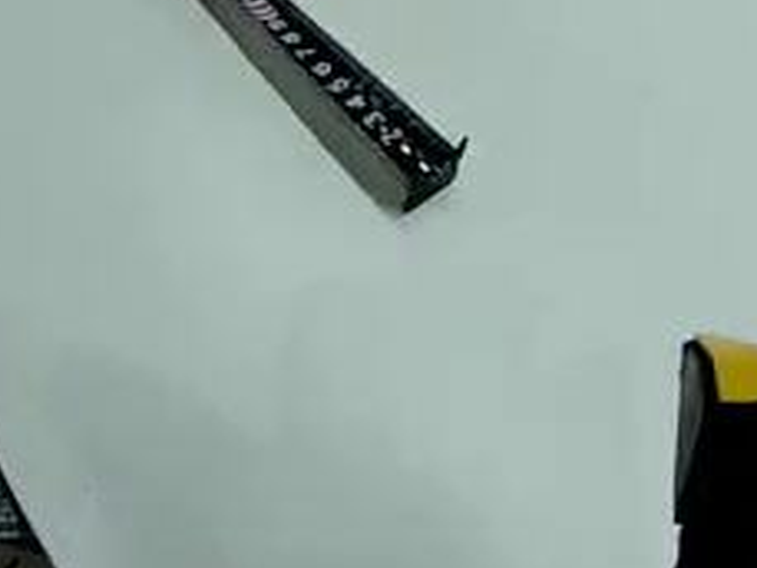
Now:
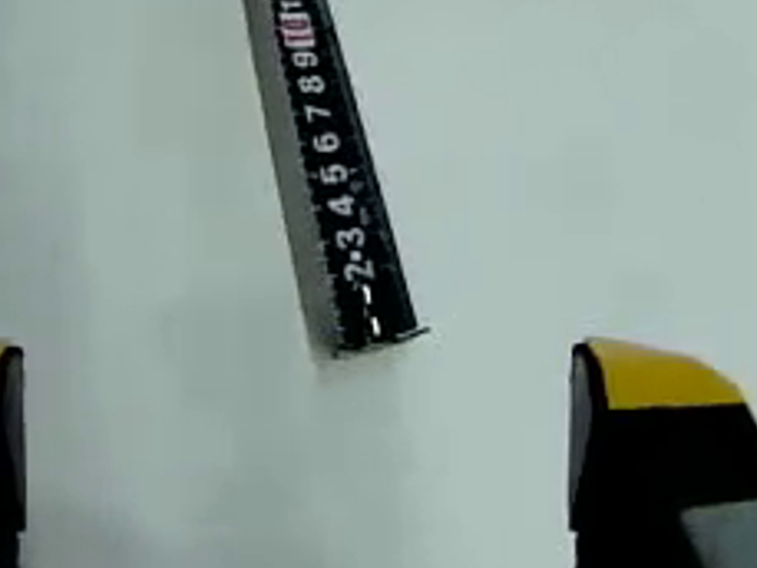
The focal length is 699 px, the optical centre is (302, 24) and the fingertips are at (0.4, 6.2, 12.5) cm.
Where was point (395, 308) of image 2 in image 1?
[431, 146]
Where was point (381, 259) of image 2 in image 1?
[403, 121]
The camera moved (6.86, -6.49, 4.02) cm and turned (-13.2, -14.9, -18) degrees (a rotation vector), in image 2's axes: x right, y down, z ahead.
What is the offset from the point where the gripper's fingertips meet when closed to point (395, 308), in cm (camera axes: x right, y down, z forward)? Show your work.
Same point in image 1: (431, 146)
Lens distortion: large, but it has little effect on this depth
Without the rotation = (431, 146) rotated by (13.2, 14.9, 18) degrees = (603, 54)
Parallax in y = 54 - 308 = -254 px
Pixels from centre = 54 - 24 = 30 px
Depth = (focal length × move down - pixels from centre × move ahead) / parallax = (699 × (-6.49) - 30 × 4.02) / (-254) = (-4536.51 - 120.6) / (-254) = -4657.11 / (-254) = 18.3 cm
Right of the camera ≈ 2.6 cm
Down from the camera ≈ 7.9 cm
From the fingertips = (right, down, depth) - fingertips = (2.6, 7.9, 18.3) - (0.4, 6.2, 12.5) = (2.2, 1.7, 5.8) cm
Between the fingers? no
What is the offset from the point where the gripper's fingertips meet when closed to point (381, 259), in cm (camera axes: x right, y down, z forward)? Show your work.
Same point in image 1: (403, 121)
Lens distortion: small
Without the rotation = (403, 121) rotated by (13.2, 14.9, 18) degrees = (583, 20)
Parallax in y = 20 - 259 = -239 px
Pixels from centre = 20 - 24 = -4 px
Depth = (focal length × move down - pixels from centre × move ahead) / parallax = (699 × (-6.49) - (-4) × 4.02) / (-239) = (-4536.51 - (-16.08)) / (-239) = -4520.43 / (-239) = 18.9 cm
Right of the camera ≈ 2.2 cm
Down from the camera ≈ 6.7 cm
From the fingertips = (right, down, depth) - fingertips = (2.2, 6.7, 18.9) - (0.4, 6.2, 12.5) = (1.8, 0.5, 6.4) cm
Between the fingers? no
